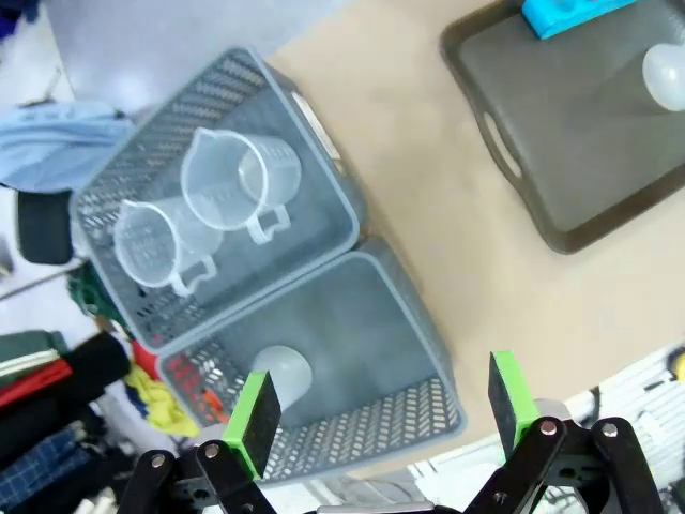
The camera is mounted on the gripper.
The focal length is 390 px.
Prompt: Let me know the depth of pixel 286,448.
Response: 0.504 m.

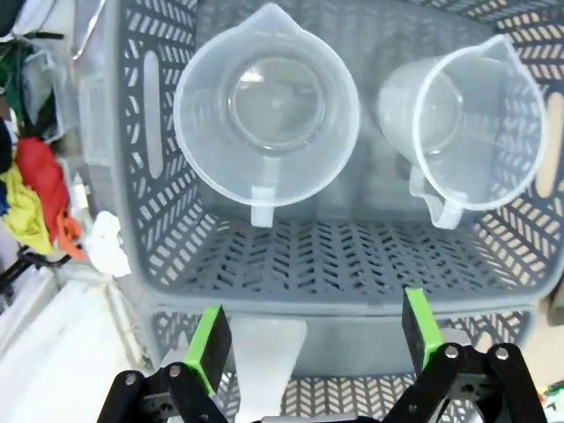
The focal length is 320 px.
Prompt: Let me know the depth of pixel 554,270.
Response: 0.177 m.

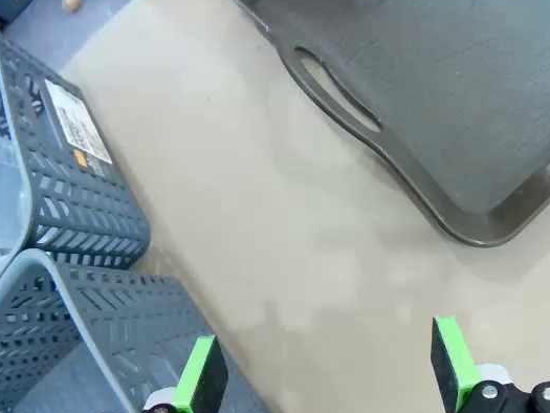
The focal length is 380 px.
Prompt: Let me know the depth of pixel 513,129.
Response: 0.218 m.

